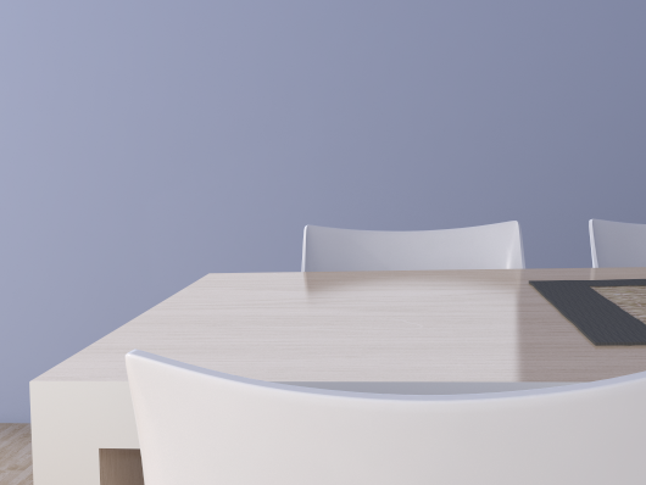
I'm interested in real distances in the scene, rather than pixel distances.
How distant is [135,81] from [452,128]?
1110 mm

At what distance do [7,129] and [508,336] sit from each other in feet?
9.54

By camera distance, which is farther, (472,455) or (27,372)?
(27,372)

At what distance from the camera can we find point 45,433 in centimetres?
106

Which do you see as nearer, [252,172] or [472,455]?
[472,455]

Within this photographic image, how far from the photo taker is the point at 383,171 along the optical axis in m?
3.72

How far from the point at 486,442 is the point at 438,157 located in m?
3.01

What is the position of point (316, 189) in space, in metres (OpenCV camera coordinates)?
(-0.02, -0.18, 3.74)

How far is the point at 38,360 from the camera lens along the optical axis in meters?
3.86

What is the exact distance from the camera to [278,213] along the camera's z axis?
3.75 metres

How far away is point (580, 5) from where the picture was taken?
3.63 meters

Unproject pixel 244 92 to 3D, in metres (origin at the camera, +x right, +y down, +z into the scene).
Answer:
(-0.27, -0.52, 3.73)

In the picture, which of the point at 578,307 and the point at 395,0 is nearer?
the point at 578,307

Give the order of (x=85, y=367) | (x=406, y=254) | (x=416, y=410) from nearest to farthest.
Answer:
(x=416, y=410), (x=85, y=367), (x=406, y=254)

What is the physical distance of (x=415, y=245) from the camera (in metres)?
2.31

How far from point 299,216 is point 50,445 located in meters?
2.71

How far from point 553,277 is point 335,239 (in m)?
0.56

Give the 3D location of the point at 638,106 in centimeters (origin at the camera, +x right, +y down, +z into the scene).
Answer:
(103, -45, 364)

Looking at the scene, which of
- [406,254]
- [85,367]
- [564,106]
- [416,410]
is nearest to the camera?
[416,410]

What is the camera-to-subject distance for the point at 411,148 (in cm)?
370

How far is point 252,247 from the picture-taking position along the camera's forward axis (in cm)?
377

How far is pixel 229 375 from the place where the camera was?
76cm

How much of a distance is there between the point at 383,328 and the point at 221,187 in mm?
2467
